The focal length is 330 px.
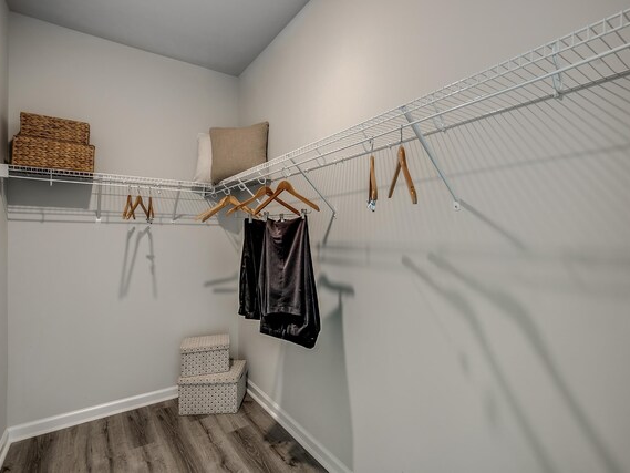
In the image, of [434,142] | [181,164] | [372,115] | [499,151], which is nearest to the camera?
[499,151]

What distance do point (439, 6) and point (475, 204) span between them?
772 mm

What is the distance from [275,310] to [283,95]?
1.46m

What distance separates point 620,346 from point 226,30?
2.61 metres

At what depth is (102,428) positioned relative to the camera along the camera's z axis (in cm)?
221

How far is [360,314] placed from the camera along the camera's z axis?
1.61m

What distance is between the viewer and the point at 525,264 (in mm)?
990

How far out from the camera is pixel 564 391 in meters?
0.91

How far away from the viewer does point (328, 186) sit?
5.97 feet

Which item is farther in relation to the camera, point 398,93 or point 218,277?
point 218,277

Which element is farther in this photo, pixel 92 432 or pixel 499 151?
pixel 92 432

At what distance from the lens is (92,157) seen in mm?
2081

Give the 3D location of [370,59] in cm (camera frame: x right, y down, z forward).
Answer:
(26, -83, 153)

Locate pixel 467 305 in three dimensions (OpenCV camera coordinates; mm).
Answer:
(541, 243, 1145)

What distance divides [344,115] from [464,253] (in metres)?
0.95

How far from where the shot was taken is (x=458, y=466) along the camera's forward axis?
118cm

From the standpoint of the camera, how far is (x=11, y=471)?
1813mm

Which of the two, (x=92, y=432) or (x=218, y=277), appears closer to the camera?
(x=92, y=432)

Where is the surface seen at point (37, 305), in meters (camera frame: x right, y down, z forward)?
(-1.79, 0.44, 2.16)

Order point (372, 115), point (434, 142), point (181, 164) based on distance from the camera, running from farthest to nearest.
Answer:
point (181, 164) > point (372, 115) > point (434, 142)

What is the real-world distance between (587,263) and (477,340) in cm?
42

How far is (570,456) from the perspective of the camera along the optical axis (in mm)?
897

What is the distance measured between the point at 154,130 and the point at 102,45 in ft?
2.11
